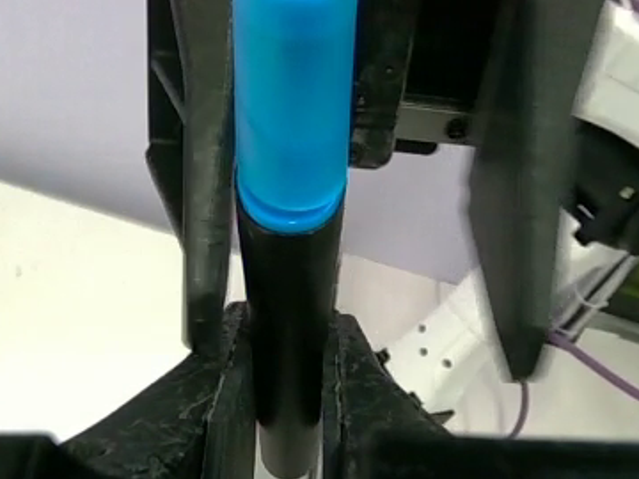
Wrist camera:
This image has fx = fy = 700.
Q1. Figure out whether the spot at (48, 141) or the spot at (212, 137) is nearer the camera.
A1. the spot at (212, 137)

Q2. Ranking the spot at (441, 16) and the spot at (68, 279) by distance from the camera, which comes out farther?
A2. the spot at (68, 279)

Q3. which is nearer, the spot at (36, 405) or the spot at (132, 424)
A3. the spot at (132, 424)

Q4. Range to the spot at (224, 274)?
A4. 11.5 cm

Q5. What's the 3D distance the spot at (224, 274) to the spot at (68, 279)?
A5. 67.3 cm

